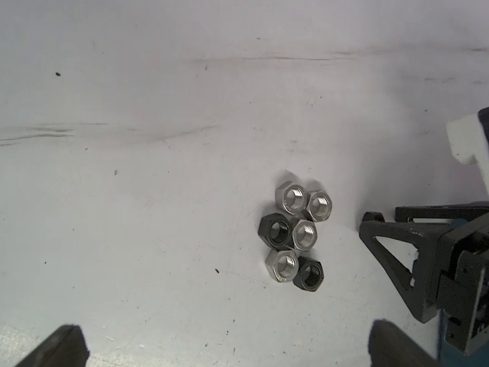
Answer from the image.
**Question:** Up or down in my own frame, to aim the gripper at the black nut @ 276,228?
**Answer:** down

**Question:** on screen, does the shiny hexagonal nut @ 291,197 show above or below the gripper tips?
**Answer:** above

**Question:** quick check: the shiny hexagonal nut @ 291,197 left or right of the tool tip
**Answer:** right

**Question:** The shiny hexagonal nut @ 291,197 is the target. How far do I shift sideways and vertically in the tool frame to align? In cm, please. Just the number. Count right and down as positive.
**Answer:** (6.5, 5.1)

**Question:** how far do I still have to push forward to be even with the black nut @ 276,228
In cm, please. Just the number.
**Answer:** 13.7

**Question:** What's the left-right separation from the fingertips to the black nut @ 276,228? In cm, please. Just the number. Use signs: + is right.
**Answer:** 5.1

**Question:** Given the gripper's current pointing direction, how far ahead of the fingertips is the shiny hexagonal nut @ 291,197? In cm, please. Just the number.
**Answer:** 15.3

